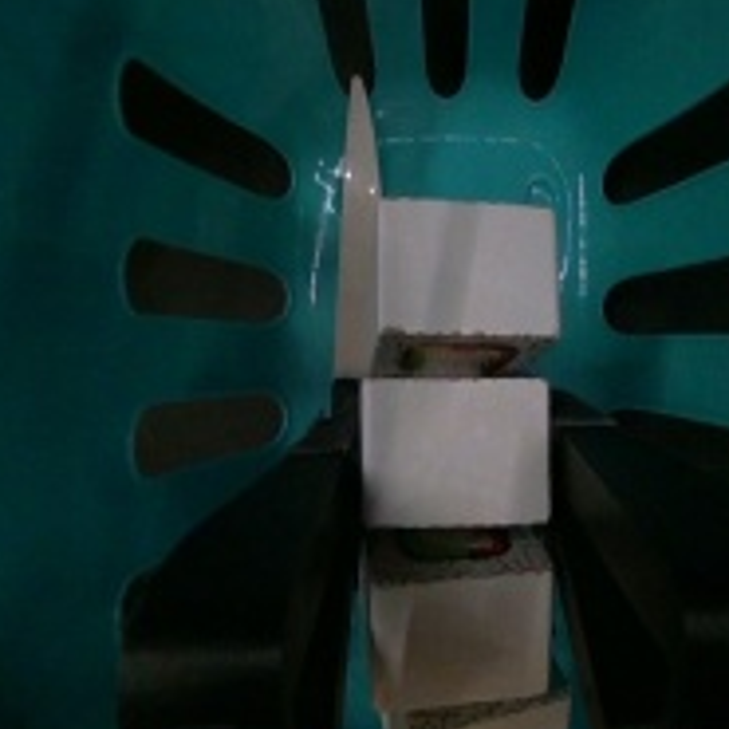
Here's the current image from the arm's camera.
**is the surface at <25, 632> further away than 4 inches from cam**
yes

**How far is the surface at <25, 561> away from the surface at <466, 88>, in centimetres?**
15.6 centimetres

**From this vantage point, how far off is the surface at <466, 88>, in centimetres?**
19.8 centimetres

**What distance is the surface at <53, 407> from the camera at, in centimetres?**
13.5 centimetres

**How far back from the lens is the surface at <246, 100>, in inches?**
7.1 inches

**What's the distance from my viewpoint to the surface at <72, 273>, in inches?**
5.4 inches

